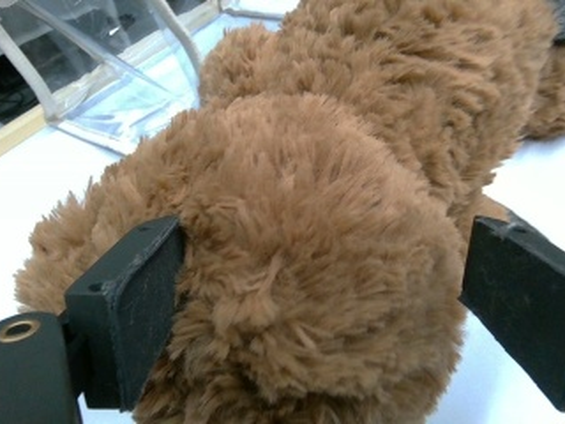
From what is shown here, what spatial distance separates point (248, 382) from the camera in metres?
0.09

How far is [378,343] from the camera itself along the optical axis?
3.40 inches

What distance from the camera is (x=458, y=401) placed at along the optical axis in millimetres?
164

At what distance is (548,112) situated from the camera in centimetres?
23.2

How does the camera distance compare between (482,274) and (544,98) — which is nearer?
(482,274)

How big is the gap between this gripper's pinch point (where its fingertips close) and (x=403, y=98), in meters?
0.06

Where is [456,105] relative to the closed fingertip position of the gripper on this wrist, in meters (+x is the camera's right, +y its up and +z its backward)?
(0.050, 0.046, -0.022)

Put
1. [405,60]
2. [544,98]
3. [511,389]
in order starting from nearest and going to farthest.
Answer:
[405,60] < [511,389] < [544,98]

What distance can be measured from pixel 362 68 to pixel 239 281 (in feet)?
0.30

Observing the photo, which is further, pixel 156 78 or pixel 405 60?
pixel 156 78

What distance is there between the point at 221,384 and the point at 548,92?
25.0cm

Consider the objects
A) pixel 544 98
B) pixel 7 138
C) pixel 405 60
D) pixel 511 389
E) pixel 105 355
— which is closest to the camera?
pixel 105 355

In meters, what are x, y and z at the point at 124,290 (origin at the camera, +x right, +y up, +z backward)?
(-0.027, -0.014, -0.066)

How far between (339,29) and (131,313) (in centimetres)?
12.5

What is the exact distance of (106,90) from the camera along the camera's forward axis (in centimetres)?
38.2

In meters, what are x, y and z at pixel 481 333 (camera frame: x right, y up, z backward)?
(0.095, -0.058, -0.181)

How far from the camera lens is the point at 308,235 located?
0.09 meters

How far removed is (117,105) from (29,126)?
8.3cm

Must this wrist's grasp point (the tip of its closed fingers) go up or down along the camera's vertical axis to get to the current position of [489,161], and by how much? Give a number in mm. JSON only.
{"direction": "up", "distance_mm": 28}

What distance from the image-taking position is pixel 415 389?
0.09m

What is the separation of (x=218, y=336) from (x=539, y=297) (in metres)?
0.07

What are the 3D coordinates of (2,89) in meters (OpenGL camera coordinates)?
(-1.370, 0.602, -1.897)

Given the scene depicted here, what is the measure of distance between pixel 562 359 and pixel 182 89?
1.176 ft

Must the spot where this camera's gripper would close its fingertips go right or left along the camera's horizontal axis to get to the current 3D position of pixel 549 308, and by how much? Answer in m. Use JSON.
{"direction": "right", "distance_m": 0.038}

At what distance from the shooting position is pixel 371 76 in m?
0.13

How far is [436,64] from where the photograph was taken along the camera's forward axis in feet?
0.43

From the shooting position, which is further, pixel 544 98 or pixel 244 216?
pixel 544 98
